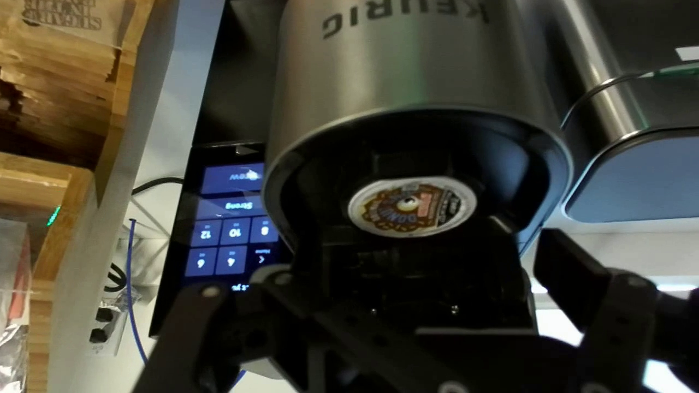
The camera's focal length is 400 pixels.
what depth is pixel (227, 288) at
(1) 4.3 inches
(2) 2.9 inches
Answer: (1)
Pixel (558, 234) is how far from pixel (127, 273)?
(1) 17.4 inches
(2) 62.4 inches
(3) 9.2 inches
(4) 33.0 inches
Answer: (4)
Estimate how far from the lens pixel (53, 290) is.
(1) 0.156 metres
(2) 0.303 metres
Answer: (1)
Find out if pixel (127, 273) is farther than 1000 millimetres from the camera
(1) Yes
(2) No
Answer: (2)
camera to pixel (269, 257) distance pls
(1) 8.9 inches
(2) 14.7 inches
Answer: (1)
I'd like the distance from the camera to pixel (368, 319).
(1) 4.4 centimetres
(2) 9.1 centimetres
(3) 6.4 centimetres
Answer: (2)
